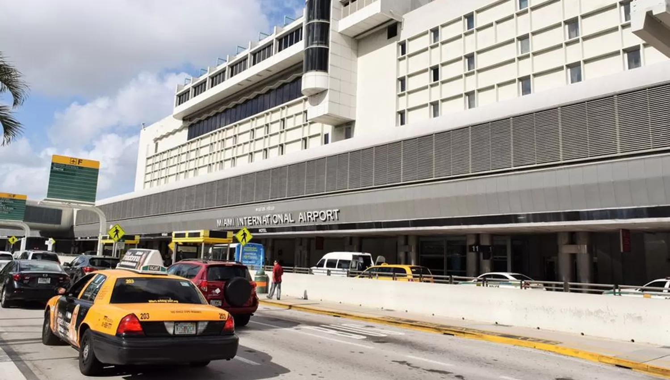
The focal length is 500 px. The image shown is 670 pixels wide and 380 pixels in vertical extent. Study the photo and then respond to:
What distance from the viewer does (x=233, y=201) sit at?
48.7 m

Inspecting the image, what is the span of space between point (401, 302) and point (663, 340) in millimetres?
9387

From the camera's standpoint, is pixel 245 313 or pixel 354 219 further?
pixel 354 219

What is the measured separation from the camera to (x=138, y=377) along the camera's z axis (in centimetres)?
738

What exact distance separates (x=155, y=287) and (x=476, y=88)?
29453mm

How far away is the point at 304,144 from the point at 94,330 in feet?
134

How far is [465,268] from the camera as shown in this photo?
3381 cm

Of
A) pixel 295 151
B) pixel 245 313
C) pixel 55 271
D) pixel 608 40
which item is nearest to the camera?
pixel 245 313

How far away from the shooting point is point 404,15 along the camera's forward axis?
39031 mm

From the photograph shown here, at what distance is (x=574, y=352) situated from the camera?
11.7 meters

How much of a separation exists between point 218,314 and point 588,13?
94.2 feet

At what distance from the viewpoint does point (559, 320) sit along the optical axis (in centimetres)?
1523

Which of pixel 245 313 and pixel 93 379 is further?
pixel 245 313

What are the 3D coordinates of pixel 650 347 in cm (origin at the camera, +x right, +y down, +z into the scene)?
(813, 405, 1280)

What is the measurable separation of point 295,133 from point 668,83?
33.4 metres

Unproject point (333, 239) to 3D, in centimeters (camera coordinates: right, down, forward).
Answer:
(-14, 450, 4491)

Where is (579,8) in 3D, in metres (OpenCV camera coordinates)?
(14.05, -10.45, 28.61)

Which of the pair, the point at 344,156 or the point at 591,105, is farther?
the point at 344,156

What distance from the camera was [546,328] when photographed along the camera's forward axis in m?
15.5

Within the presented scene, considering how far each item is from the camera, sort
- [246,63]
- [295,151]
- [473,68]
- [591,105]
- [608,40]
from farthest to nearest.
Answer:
1. [246,63]
2. [295,151]
3. [473,68]
4. [608,40]
5. [591,105]

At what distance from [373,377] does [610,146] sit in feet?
60.2

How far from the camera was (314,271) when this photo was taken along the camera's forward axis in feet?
90.2

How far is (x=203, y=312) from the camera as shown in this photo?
7305 mm
